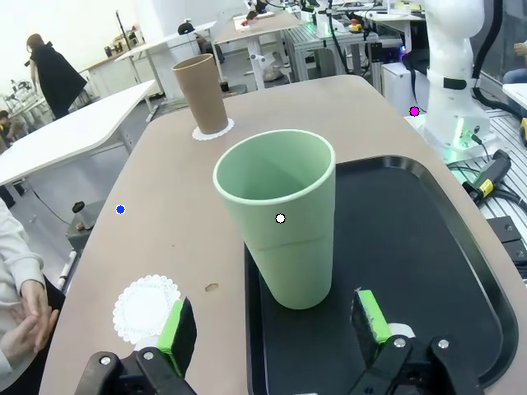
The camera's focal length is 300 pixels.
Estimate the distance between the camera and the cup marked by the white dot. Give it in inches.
7.3
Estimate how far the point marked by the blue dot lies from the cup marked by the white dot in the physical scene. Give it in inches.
16.1
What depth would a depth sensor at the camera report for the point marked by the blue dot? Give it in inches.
19.5
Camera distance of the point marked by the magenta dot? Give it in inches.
71.3
